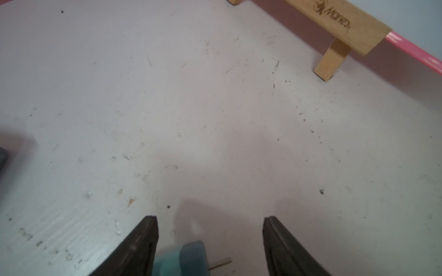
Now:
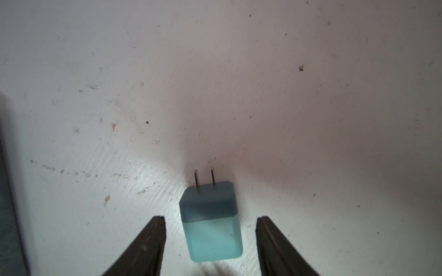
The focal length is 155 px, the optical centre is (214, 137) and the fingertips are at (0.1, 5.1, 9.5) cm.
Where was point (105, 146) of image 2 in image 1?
[111, 222]
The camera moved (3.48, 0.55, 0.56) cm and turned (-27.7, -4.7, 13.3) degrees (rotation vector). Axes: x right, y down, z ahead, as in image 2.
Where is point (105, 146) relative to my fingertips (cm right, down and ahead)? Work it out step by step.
In image 1: (111, 222)
Lens distortion: small
Without the rotation = (111, 222) rotated by (27.7, 4.7, -13.3) degrees = (152, 154)
Parallax in x = 152 - 105 = 47 px
Pixels from centre = 152 - 214 = -62 px
Depth = (focal length * move right - pixels from centre * move ahead) / parallax = (155 * 3.48 - (-62) * 0.56) / 47 = (539.4 - (-34.72)) / 47 = 574.12 / 47 = 12.2 cm
Right of the camera = (x - centre x) * depth / focal length = (105 - 214) * 12.2 / 155 = -8.6 cm
Down from the camera = (y - centre y) * depth / focal length = (146 - 137) * 12.2 / 155 = 0.7 cm
From the fingertips = (right, down, depth) - fingertips = (-8.6, 0.7, 12.2) - (0.1, 5.1, 9.5) = (-8.7, -4.4, 2.7) cm
Would the fingertips close on that exact spot? no
